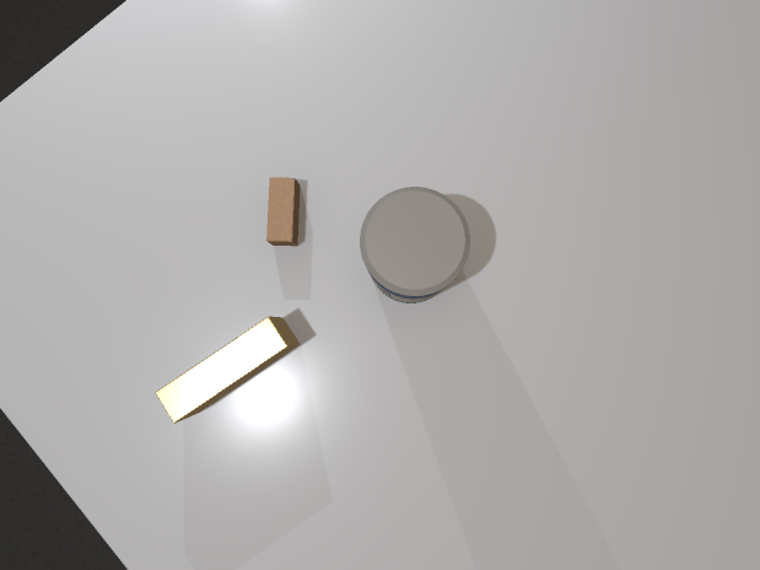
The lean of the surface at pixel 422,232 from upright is 90°.
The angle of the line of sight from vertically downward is 5°.
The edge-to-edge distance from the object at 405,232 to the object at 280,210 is 6.4 cm.
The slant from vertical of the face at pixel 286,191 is 89°.
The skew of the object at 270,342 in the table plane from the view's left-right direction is 34°.
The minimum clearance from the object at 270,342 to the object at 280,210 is 6.3 cm.
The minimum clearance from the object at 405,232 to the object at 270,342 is 8.3 cm.
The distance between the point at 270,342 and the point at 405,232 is 14.0 cm.
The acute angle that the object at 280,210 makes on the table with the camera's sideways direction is 89°.
